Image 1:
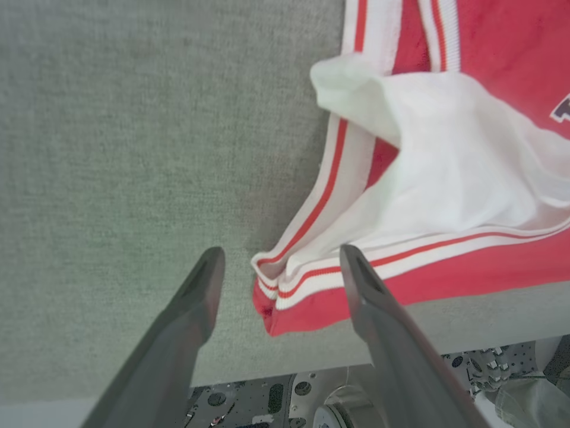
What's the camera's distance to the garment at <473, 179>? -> 11.9 cm
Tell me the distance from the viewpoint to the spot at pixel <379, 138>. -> 12.0 cm
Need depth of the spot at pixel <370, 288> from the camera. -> 8.2 cm
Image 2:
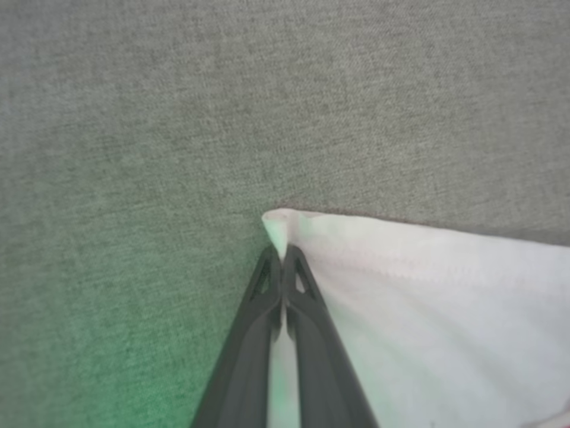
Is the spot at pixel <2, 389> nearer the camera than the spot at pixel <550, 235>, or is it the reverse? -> the spot at pixel <2, 389>
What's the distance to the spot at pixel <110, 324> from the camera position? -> 7.7 cm
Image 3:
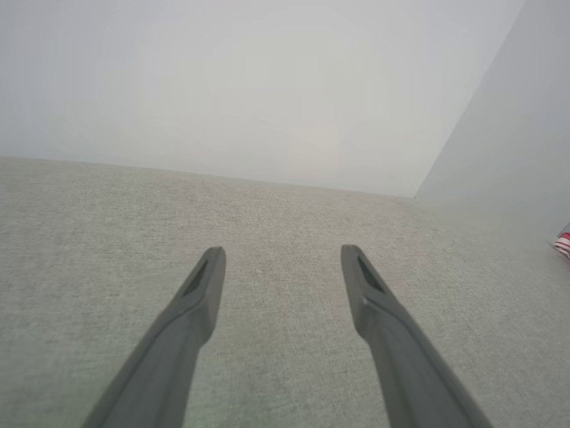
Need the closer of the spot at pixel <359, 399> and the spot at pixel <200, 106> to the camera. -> the spot at pixel <359, 399>
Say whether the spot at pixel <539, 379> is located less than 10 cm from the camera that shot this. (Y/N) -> N
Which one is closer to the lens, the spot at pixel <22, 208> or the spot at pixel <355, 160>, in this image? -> the spot at pixel <22, 208>
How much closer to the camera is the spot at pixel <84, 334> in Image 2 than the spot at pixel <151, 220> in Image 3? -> 16.2 cm
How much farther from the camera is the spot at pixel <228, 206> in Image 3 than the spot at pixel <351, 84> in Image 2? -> 20.1 cm
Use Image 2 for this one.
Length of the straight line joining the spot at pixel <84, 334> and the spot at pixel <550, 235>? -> 15.3 cm
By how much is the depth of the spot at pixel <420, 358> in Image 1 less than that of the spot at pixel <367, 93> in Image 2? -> 2.6 cm
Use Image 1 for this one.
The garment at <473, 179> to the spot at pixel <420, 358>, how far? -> 8.9 cm
